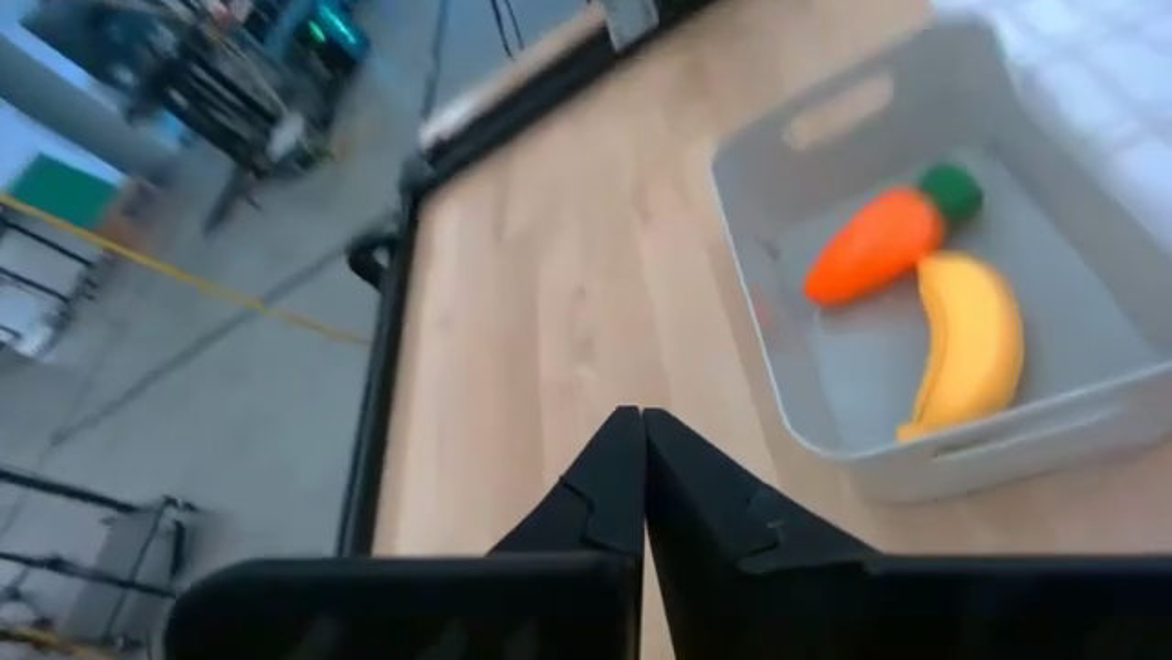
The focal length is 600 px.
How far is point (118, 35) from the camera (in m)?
3.50
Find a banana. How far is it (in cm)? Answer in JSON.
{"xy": [965, 294], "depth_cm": 25.1}
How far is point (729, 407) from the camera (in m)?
0.33
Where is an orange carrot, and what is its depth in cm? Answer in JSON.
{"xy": [892, 231], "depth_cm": 28.3}
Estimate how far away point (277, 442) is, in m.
2.39
